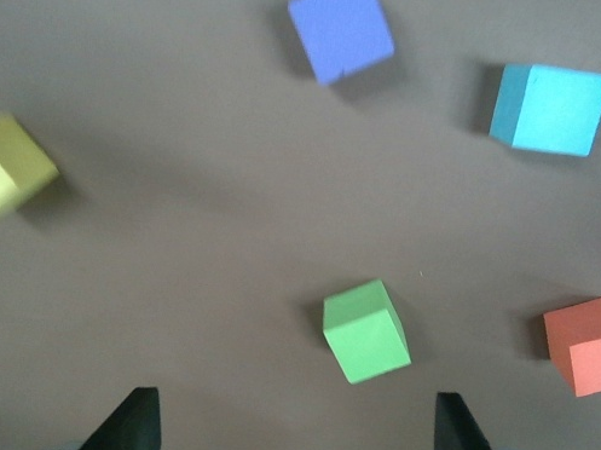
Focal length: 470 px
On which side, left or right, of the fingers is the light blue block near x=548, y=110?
right

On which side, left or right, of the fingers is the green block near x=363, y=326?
right

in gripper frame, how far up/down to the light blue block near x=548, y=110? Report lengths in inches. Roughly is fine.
up 6

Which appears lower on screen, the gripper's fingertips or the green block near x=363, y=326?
the gripper's fingertips

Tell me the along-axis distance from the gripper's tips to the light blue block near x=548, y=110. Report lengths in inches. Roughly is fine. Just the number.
8

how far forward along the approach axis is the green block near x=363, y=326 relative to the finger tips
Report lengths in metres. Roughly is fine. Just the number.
0.24

